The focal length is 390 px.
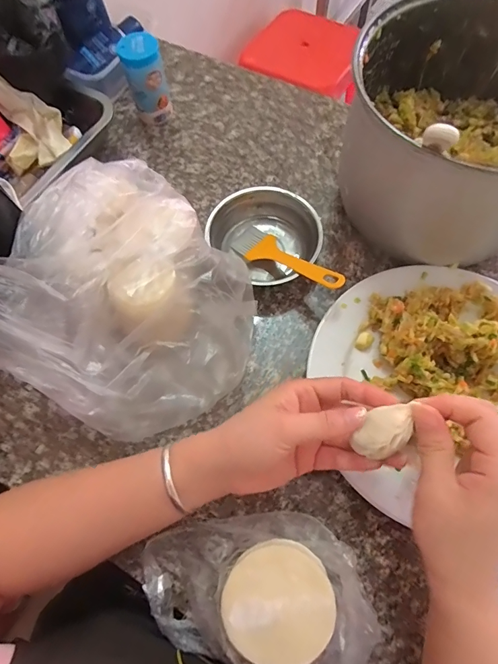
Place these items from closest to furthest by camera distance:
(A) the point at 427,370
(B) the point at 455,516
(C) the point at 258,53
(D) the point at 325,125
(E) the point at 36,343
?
1. (B) the point at 455,516
2. (E) the point at 36,343
3. (A) the point at 427,370
4. (D) the point at 325,125
5. (C) the point at 258,53

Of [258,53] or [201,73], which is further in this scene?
[258,53]

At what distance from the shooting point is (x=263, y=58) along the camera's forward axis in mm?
963

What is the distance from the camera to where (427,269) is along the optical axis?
39.7cm

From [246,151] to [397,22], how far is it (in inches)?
8.18

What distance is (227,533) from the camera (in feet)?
1.09

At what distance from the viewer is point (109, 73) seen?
502 mm

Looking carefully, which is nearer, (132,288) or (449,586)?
(449,586)

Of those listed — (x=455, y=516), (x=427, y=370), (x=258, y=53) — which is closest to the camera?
(x=455, y=516)

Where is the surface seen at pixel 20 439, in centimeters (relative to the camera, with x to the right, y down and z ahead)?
(-21.9, 10.3, 37.0)

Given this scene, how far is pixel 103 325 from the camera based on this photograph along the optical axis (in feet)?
1.12

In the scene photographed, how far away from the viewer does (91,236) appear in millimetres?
347

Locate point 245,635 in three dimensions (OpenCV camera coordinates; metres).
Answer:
(-0.002, 0.205, 0.261)

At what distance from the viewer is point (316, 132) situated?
50.6 cm

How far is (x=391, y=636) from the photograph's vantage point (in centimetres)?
30.2

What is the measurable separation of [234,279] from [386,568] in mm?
281

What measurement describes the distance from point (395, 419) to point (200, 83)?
0.53 metres

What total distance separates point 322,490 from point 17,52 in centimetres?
53.1

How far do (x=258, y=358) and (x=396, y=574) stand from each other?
218 millimetres

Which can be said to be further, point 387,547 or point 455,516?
point 387,547

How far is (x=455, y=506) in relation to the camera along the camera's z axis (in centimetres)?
23.3

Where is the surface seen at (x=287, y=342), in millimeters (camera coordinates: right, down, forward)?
(40, 11, 397)

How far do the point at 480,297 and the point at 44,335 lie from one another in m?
0.40
